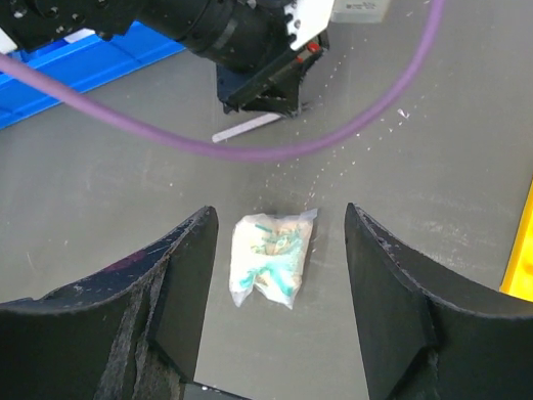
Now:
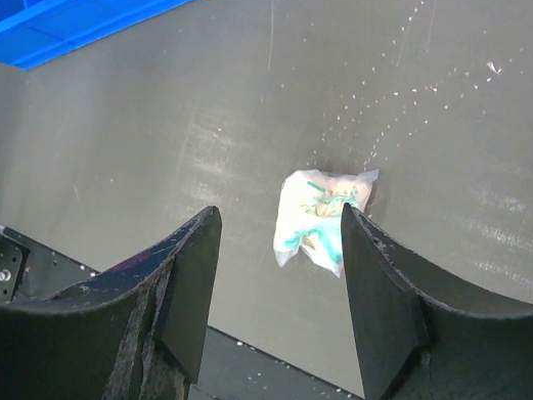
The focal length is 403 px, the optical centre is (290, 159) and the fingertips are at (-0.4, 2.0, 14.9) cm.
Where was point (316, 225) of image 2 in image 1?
[267, 263]
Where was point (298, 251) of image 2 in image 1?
[252, 289]
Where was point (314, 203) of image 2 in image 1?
[263, 243]
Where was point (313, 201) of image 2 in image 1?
[262, 241]
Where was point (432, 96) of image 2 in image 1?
[356, 141]
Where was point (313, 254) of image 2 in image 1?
[266, 290]
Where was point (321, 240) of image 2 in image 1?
[273, 277]
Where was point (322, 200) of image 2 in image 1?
[270, 240]
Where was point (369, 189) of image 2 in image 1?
[311, 226]
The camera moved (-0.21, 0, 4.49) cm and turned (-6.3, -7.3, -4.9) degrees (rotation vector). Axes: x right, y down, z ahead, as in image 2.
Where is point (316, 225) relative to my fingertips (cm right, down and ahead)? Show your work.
In image 1: (267, 263)
Lens distortion: small
Corrected for the turn = (267, 263) rotated by (6.3, 7.3, 4.9) degrees = (312, 217)
Shift in y = 217 - 225 = -8 px, too small to triangulate
Depth ≈ 33.7 cm
Right of the camera = (x - centre x) × depth / focal length = (316 - 290) × 33.7 / 403 = 2.2 cm
Down from the camera = (y - centre y) × depth / focal length = (225 - 159) × 33.7 / 403 = 5.5 cm
From the fingertips = (right, down, depth) - fingertips = (2.2, 5.5, 33.7) - (-0.4, 2.0, 14.9) = (2.6, 3.5, 18.8) cm
Between the fingers? no
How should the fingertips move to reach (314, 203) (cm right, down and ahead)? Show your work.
In image 1: (263, 243)
Lens distortion: small
Corrected for the turn = (263, 243) rotated by (6.3, 7.3, 4.9) degrees = (309, 197)
Shift in y = 197 - 203 = -6 px, too small to triangulate
Depth ≈ 34.3 cm
Right of the camera = (x - centre x) × depth / focal length = (314 - 290) × 34.3 / 403 = 2.0 cm
Down from the camera = (y - centre y) × depth / focal length = (203 - 159) × 34.3 / 403 = 3.7 cm
From the fingertips = (right, down, depth) - fingertips = (2.0, 3.7, 34.3) - (-0.4, 2.0, 14.9) = (2.4, 1.7, 19.4) cm
Between the fingers? no
